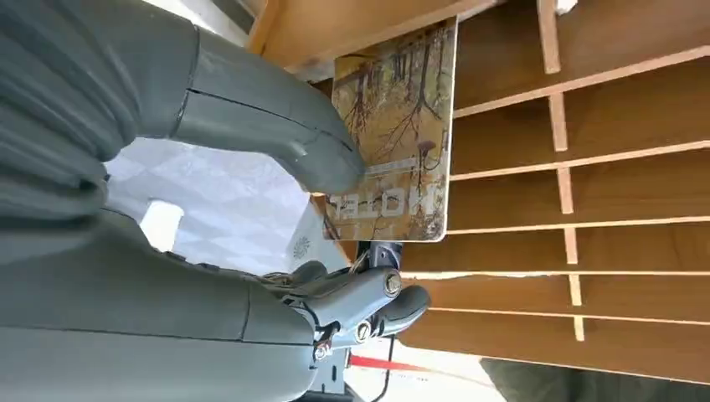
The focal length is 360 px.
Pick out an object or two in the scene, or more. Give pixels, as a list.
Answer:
- brown card printed HOTEL (401, 141)

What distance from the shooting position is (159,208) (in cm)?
267.0

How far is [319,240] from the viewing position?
4.426ft

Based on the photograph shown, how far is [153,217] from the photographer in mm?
2633
